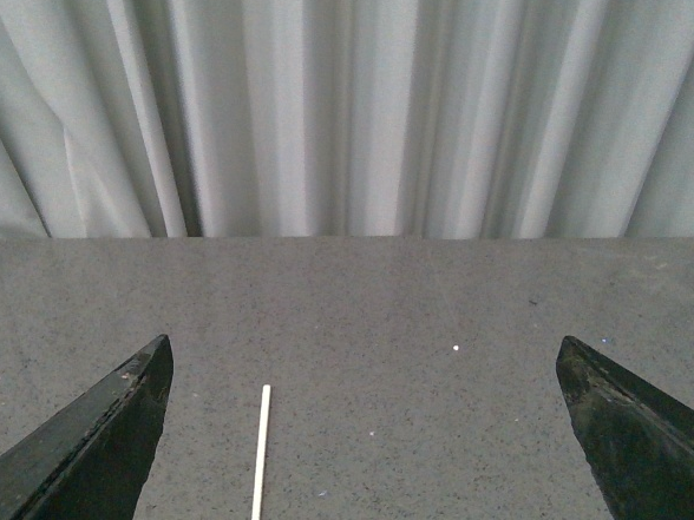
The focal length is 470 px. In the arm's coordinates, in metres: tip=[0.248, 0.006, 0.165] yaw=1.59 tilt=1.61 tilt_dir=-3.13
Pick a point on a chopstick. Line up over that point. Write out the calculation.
Chopstick: pixel (260, 455)
Going straight down, the gripper lands: below the image
Gap right in the image: about -0.063 m
Gap up in the image: about 0.179 m
Image right, in the arm's axes = (cos(yaw), sin(yaw)) = (cos(1.59), sin(1.59)) = (-0.019, 1.000)
Image up, in the arm's axes = (-sin(yaw), cos(yaw)) = (-1.000, -0.019)
Move = gap right * image right + gap up * image up = -0.063 * (-0.019, 1.000) + 0.179 * (-1.000, -0.019) = (-0.178, -0.066) m
Target = tip + move = (0.248, 0.006) + (-0.178, -0.066) = (0.070, -0.060) m
Length of the move = sqrt((-0.178)^2 + (-0.066)^2) = 0.190 m
Lined up before moving (within 0.02 m)? 0.190 >= 0.02, so no
